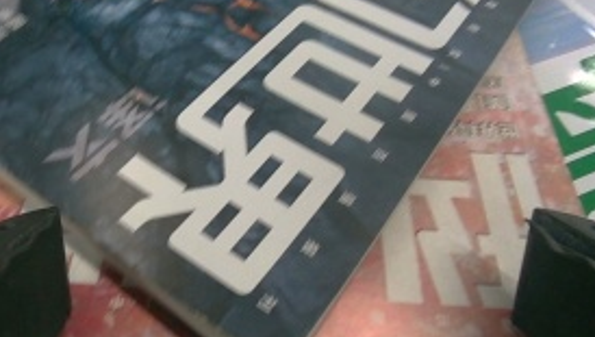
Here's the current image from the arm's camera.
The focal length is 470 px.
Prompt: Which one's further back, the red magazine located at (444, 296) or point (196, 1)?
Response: point (196, 1)

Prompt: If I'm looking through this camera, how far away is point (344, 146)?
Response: 110mm

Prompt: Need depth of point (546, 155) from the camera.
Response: 125mm

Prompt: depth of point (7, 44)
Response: 122mm

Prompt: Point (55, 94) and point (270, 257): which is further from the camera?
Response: point (55, 94)

